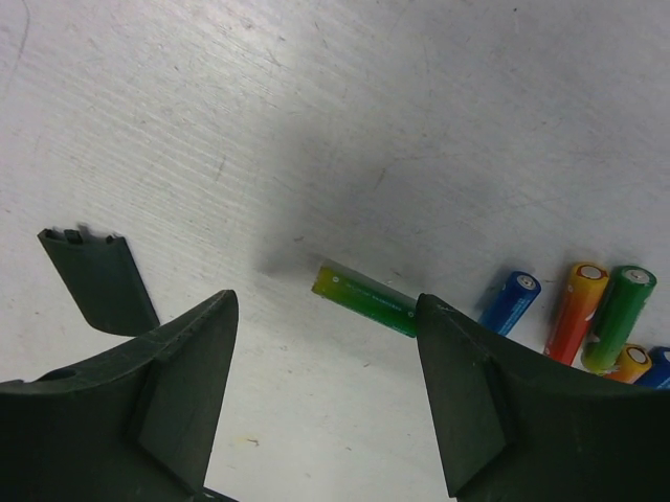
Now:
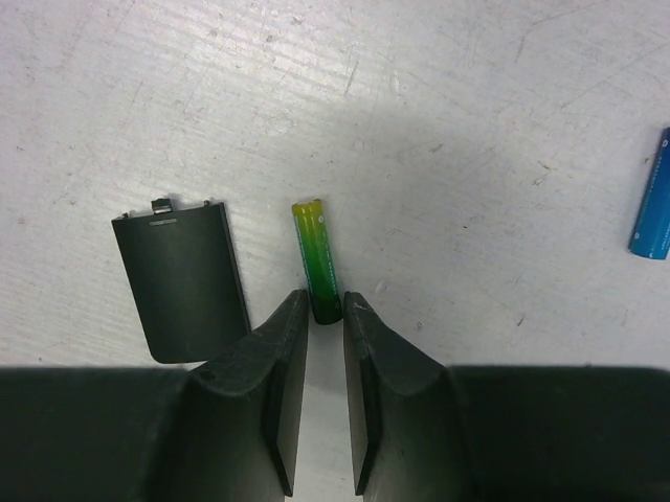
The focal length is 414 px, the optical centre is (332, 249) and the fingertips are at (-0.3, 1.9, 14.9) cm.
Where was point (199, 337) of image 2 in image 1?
[115, 320]
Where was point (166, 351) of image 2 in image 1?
[94, 323]
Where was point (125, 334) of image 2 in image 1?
[67, 300]
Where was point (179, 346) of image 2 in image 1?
[103, 323]
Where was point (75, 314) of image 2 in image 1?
[30, 280]
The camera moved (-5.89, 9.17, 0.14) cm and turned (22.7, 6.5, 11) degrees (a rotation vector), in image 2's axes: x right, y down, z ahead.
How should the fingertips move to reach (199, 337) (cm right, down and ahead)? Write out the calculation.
Same point in image 1: (115, 320)
Lens distortion: small
Without the rotation = (115, 320) rotated by (-22.7, -6.5, -11) degrees = (40, 587)
Parallax in y = 587 - 337 = 250 px
Pixels from centre = 587 - 249 = 338 px
Depth = (focal length × move down - pixels from centre × move ahead) / parallax = (414 × 9.17 - 338 × 0.14) / 250 = (3796.38 - 47.32) / 250 = 3749.06 / 250 = 15.0 cm
Right of the camera = (x - centre x) × depth / focal length = (199 - 332) × 15.0 / 414 = -4.8 cm
Down from the camera = (y - centre y) × depth / focal length = (337 - 249) × 15.0 / 414 = 3.2 cm
Offset = (right, down, depth) - fingertips = (-4.8, 3.2, 15.0) - (-0.3, 1.9, 14.9) = (-4.5, 1.3, 0.1) cm
If I closed now, would that point be between the fingertips? maybe
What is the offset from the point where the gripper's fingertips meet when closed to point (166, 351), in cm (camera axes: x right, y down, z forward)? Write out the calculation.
Same point in image 1: (94, 323)
Lens distortion: small
Without the rotation = (94, 323) rotated by (-22.7, -6.5, -11) degrees = (10, 600)
Parallax in y = 600 - 351 = 249 px
Pixels from centre = 600 - 249 = 351 px
Depth = (focal length × move down - pixels from centre × move ahead) / parallax = (414 × 9.17 - 351 × 0.14) / 249 = (3796.38 - 49.14) / 249 = 3747.24 / 249 = 15.0 cm
Right of the camera = (x - centre x) × depth / focal length = (166 - 332) × 15.0 / 414 = -6.0 cm
Down from the camera = (y - centre y) × depth / focal length = (351 - 249) × 15.0 / 414 = 3.7 cm
Offset = (right, down, depth) - fingertips = (-6.0, 3.7, 15.0) - (-0.3, 1.9, 14.9) = (-5.7, 1.8, 0.1) cm
If I closed now, would that point be between the fingertips? no
